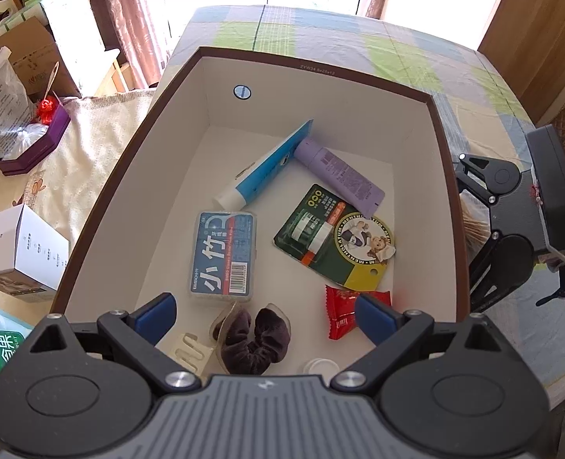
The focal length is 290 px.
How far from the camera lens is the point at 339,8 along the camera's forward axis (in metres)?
1.45

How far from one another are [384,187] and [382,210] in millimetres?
33

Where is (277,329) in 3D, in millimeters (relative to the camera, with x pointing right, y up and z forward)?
(-3, -77, 216)

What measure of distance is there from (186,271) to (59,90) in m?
0.98

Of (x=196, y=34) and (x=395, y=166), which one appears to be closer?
(x=395, y=166)

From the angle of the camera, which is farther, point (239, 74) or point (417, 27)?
point (417, 27)

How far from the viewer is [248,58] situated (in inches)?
9.95

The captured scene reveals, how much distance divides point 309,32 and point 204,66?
0.35 meters

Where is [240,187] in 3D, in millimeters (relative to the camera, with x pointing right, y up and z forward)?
(-40, 41, 277)

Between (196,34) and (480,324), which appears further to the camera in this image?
(196,34)

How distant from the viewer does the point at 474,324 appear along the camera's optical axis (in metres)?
0.07

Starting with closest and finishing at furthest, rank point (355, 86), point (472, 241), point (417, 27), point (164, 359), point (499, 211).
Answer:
point (164, 359) → point (499, 211) → point (355, 86) → point (472, 241) → point (417, 27)

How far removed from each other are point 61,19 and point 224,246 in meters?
1.04

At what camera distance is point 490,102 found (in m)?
0.47

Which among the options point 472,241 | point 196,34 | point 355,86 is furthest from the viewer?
point 196,34

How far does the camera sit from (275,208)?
0.991ft

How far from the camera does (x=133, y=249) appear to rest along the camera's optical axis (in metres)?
0.22

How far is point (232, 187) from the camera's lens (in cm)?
27.6

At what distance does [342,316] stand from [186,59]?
451mm

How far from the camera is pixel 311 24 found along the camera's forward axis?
1.649ft

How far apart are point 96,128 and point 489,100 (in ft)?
3.33

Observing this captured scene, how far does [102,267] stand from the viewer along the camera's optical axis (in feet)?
0.57

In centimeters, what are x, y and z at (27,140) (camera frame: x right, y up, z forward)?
(-74.0, 26.1, 57.4)
